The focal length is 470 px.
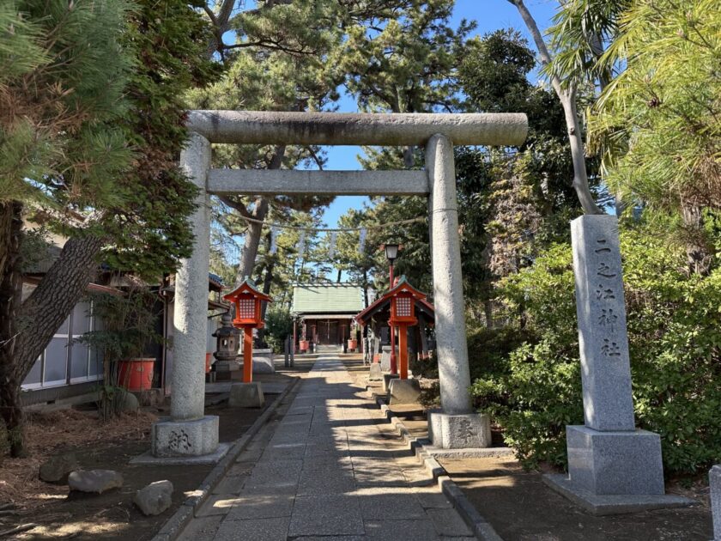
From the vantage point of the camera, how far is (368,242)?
28.6m

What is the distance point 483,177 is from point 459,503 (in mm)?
10801

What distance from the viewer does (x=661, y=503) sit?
437cm

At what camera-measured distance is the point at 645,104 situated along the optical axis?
167 inches

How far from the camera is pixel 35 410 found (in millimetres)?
8641

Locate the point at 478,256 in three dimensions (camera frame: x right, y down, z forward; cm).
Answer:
(371, -45, 1484)

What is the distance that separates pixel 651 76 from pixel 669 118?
618 mm

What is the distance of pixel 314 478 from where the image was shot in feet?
19.4

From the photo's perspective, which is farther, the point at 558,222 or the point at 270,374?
the point at 270,374

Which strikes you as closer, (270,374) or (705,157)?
(705,157)

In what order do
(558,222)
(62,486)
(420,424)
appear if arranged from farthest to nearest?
(558,222) → (420,424) → (62,486)

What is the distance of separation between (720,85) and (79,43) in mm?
4253

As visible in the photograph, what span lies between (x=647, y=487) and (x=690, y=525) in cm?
64

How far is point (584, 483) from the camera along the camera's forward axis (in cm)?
478

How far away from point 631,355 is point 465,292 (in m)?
9.96

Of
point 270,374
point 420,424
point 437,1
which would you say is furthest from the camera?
point 270,374

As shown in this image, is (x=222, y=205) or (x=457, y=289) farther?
(x=222, y=205)

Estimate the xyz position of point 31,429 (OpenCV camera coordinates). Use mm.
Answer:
(-5374, 2599, 7711)

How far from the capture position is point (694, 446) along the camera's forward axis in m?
4.95

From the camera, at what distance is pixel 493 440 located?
24.0 feet

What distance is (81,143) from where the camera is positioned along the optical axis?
2.72 meters

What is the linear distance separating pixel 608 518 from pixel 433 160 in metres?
5.20

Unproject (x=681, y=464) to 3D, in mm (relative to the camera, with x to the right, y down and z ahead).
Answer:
(3339, 2011, 4906)
